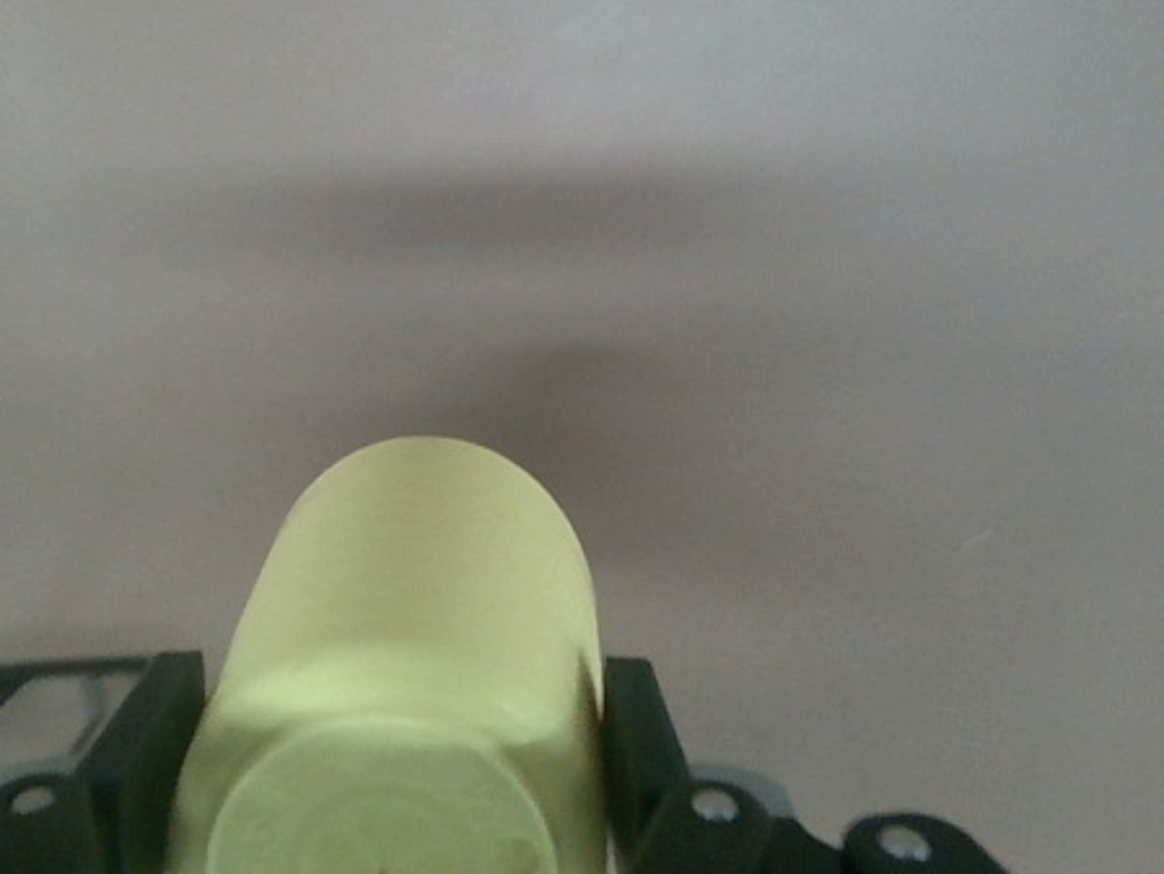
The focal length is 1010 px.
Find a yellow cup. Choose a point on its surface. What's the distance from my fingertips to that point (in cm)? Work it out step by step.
Where the fingertips would meet: pixel (409, 704), depth ~ 16.4 cm
Yellow cup: pixel (392, 789), depth ~ 12.1 cm
Forward = object depth - fingertip depth = 12.1 - 16.4 = -4.3 cm
Right of the fingertips ~ 0.1 cm
Down from the fingertips ~ -0.5 cm
Straight-line distance = sqrt(forward**2 + right**2 + down**2) = sqrt((-4.3)**2 + 0.1**2 + (-0.5)**2) = 4.3 cm
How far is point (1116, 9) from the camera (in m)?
0.331
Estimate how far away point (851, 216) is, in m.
0.357
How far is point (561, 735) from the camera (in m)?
0.126
